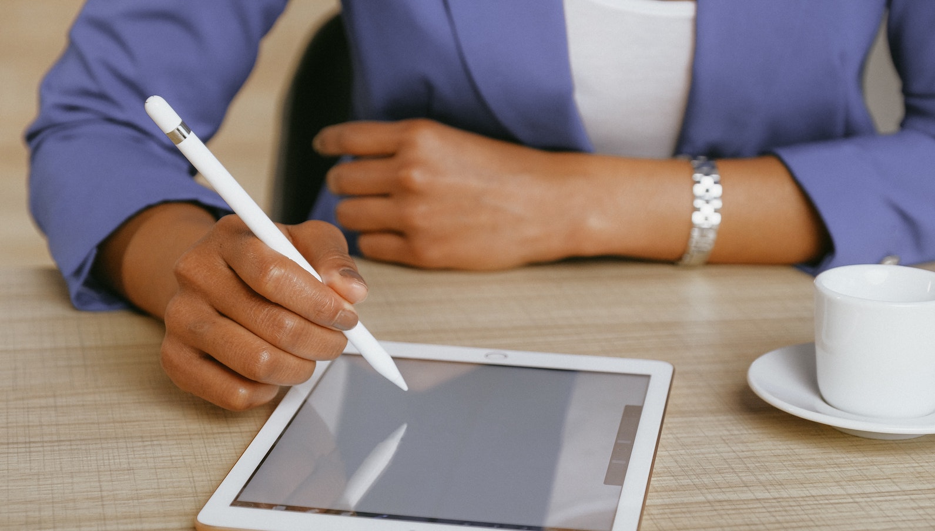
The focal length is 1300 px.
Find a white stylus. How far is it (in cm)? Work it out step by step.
Position in the image: (257, 219)
Opposite edges: (148, 99), (406, 388)
Span in pixels = sqrt((406 - 148)^2 + (388 - 99)^2) = 387 px
Actual span ≈ 16.4 cm
Depth = focal length * actual span / span in pixels = 1300 * 16.4 / 387 = 55.1 cm
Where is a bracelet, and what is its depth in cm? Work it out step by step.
Position in the image: (703, 211)
Opposite edges: (697, 265), (709, 160)
Span in pixels = sqrt((709 - 697)^2 + (265 - 160)^2) = 106 px
Actual span ≈ 5.9 cm
Depth = focal length * actual span / span in pixels = 1300 * 5.9 / 106 = 72.4 cm
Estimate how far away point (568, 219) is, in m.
0.73
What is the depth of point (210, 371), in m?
0.57
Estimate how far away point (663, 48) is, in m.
0.78
